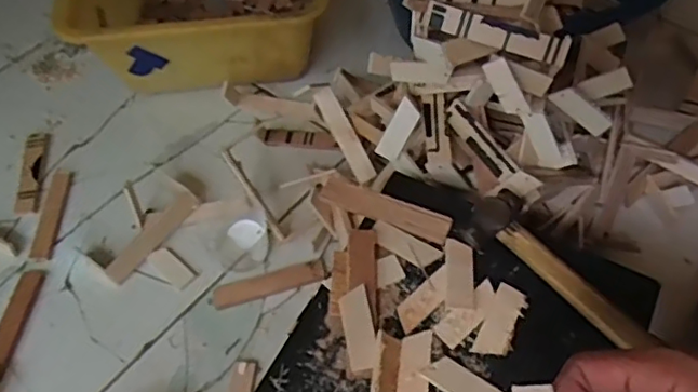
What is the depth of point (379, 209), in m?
0.46
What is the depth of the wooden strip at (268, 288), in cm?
57.5
